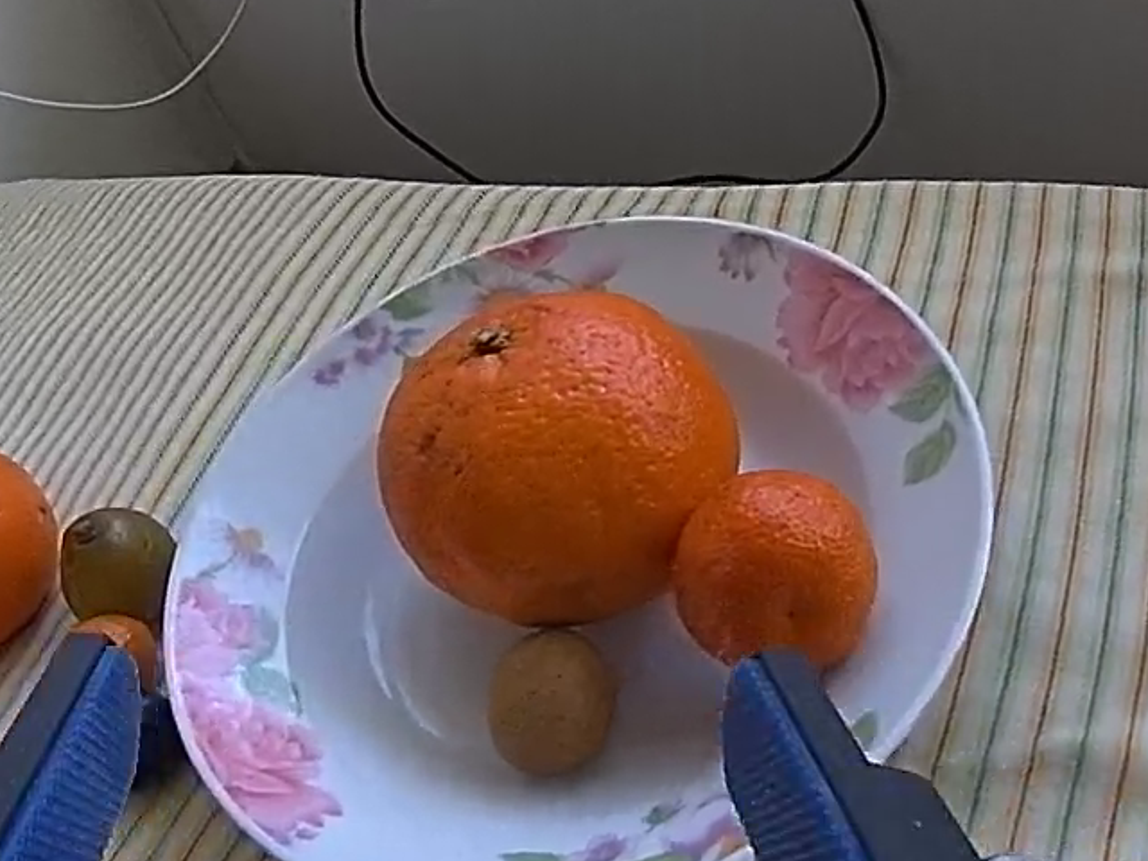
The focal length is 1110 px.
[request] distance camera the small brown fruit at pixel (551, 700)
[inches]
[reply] Estimated at 8.0 inches.
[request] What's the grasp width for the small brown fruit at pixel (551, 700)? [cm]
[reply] 2.5 centimetres
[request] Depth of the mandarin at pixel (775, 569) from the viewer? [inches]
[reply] That's 7.0 inches.
